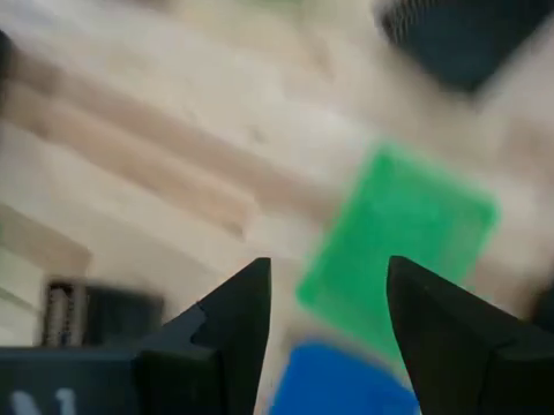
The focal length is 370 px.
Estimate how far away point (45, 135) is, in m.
0.396
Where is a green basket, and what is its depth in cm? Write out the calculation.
Position in the image: (418, 217)
Edges: (352, 334), (445, 172)
Size in the image = √((445 − 352)² + (334 − 172)²) = 187 px
Physical size ≈ 18.5 cm
Depth = focal length × physical size ÷ size in the image = 370 × 18.5 ÷ 187 = 36.6 cm
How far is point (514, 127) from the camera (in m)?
0.352
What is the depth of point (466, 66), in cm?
34.4
